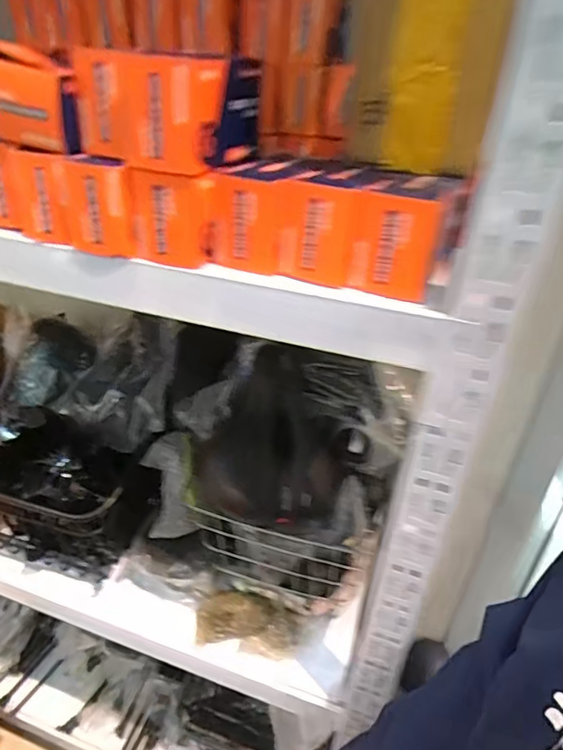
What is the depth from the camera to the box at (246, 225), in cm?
43.3
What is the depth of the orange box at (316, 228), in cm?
41.8
